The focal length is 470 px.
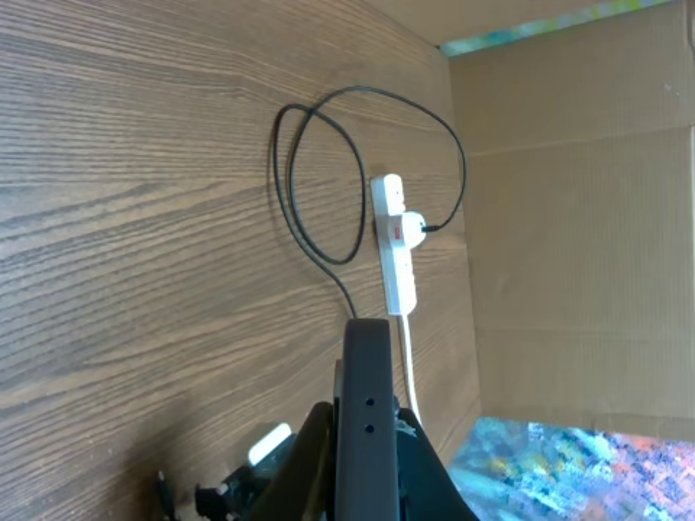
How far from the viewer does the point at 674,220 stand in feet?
2.658

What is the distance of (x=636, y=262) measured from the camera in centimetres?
85.2

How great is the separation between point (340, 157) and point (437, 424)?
52.3 cm

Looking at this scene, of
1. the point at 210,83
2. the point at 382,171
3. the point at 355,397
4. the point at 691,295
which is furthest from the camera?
the point at 691,295

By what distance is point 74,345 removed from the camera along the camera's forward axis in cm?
32.1

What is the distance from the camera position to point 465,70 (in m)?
0.972

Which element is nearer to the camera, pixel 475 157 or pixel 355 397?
pixel 355 397

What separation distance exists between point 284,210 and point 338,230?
106 millimetres

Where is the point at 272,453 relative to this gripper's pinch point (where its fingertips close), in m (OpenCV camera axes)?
(-0.052, 0.091, 0.210)

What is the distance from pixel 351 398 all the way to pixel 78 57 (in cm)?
35.1

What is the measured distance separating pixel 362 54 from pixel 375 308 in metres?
0.363

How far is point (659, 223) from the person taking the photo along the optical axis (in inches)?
32.41

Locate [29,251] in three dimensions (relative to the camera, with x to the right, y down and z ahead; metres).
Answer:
(-0.198, -0.006, 0.301)

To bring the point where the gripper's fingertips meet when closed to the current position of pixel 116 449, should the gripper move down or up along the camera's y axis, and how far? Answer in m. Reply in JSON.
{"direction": "down", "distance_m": 0.101}

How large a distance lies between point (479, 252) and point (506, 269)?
0.067 meters

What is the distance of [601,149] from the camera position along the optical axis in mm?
857

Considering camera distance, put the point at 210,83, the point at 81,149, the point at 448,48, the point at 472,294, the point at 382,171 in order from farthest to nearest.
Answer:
the point at 472,294, the point at 448,48, the point at 382,171, the point at 210,83, the point at 81,149

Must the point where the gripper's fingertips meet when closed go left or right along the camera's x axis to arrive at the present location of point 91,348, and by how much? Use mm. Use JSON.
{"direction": "left", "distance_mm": 180}

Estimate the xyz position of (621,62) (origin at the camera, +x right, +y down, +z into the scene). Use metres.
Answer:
(0.496, -0.357, 0.819)

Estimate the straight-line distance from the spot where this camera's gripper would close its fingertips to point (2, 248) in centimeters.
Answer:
28.8

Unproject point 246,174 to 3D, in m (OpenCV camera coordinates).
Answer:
(-0.097, -0.084, 0.464)

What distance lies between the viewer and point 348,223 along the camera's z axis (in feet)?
2.019

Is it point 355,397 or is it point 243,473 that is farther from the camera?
point 243,473

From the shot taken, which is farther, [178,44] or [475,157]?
[475,157]

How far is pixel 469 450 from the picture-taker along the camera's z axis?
1109mm

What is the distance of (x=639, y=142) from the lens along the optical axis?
0.822m

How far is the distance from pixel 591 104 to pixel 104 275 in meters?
0.867
